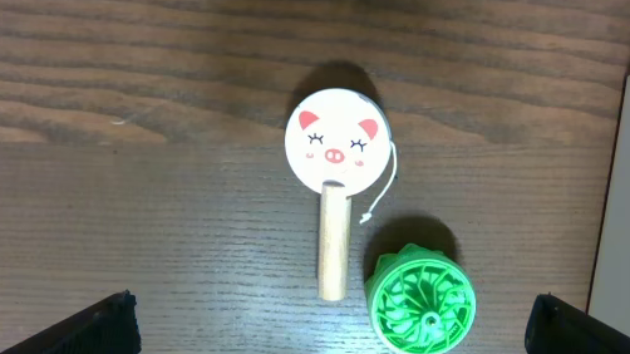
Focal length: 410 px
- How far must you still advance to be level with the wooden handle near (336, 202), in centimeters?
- Roughly 9.5 cm.
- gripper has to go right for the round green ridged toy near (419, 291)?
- Yes.
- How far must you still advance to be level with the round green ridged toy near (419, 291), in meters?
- Roughly 0.076 m.
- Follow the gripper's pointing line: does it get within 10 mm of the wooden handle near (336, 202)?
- No.
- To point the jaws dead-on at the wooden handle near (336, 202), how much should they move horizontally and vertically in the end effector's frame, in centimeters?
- 0.5 cm right, then 2.4 cm down.
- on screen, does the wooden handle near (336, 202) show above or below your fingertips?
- Above.
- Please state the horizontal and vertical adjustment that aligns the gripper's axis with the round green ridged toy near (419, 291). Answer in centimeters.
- 4.4 cm right, then 6.2 cm down.
